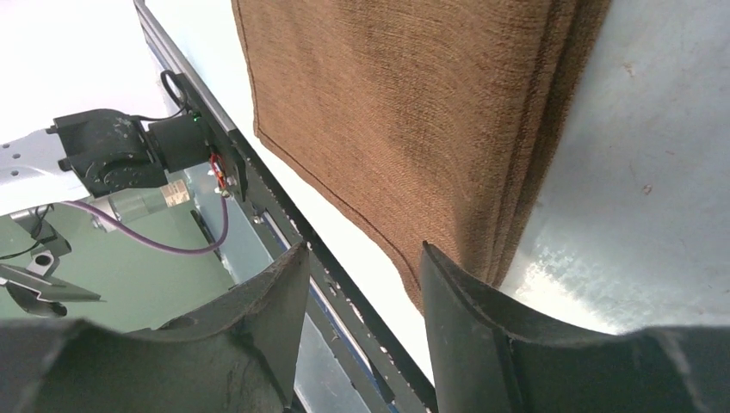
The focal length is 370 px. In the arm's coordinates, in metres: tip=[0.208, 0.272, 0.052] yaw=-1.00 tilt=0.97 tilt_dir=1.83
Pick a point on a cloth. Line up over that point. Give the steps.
Cloth: at (411, 92)
Where the gripper would land: (428, 217)
Offset right in the picture ≈ -0.015 m
Offset up in the picture ≈ 0.053 m
Picture right, in the arm's axes = (cos(yaw), sin(yaw)) = (cos(-1.00), sin(-1.00)) = (0.540, -0.841)
Picture up, in the arm's axes = (-sin(yaw), cos(yaw)) = (0.841, 0.540)
Move = offset right × picture right + offset up × picture up = -0.015 × (0.540, -0.841) + 0.053 × (0.841, 0.540) = (0.036, 0.041) m
Target = tip + move = (0.208, 0.272) + (0.036, 0.041) = (0.244, 0.313) m
Distance to move = √(0.036² + 0.041²) = 0.055 m
Already lined up (within 0.02 m)? 0.055 ≥ 0.02, so no
